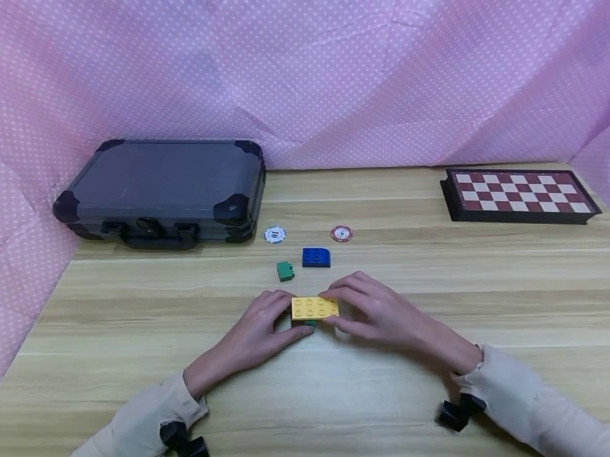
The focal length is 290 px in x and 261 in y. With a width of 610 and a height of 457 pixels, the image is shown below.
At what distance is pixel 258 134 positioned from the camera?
0.59m

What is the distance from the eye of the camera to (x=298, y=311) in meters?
0.40

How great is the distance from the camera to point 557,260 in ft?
1.59

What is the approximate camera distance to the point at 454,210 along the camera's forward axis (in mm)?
551

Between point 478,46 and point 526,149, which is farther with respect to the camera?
point 526,149

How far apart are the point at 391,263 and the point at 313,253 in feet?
0.43

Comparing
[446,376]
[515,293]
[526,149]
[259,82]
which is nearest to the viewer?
[446,376]

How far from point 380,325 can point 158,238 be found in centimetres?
38.7

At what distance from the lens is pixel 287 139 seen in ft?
1.91

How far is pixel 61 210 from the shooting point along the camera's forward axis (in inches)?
19.00

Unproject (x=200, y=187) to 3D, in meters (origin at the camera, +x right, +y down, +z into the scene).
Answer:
(-0.175, -0.077, 0.492)

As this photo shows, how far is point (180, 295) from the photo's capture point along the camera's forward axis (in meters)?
0.47

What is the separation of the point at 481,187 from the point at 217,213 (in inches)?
19.11

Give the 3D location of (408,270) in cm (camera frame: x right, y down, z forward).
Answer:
(16.9, 7.8, 48.3)

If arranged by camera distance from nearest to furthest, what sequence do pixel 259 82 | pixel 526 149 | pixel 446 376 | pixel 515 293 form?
pixel 446 376 → pixel 515 293 → pixel 259 82 → pixel 526 149

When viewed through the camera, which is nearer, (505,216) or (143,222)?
(143,222)

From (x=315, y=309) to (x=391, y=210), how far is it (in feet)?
0.94

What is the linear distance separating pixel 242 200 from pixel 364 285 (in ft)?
0.79

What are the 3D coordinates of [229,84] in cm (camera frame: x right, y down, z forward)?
(-13.0, -27.5, 50.6)

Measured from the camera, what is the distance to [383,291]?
382 millimetres

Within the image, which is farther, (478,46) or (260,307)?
(478,46)

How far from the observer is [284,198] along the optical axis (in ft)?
1.99

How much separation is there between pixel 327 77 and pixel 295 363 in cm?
50.0
